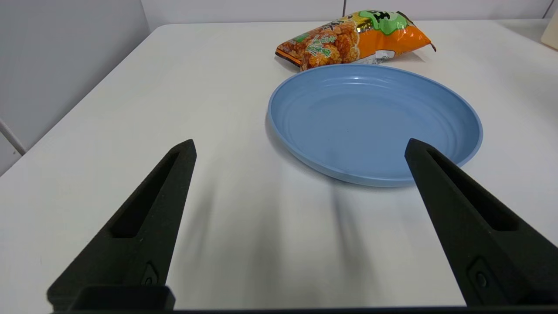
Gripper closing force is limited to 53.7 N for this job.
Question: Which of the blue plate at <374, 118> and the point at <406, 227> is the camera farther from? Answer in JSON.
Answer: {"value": "blue plate at <374, 118>"}

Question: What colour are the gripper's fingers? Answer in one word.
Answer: Black

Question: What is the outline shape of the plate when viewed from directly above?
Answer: Round or oval

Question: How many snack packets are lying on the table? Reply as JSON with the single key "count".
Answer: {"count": 1}

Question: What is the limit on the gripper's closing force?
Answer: 53.7 N

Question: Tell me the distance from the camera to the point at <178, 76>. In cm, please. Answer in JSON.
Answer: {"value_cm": 38.5}

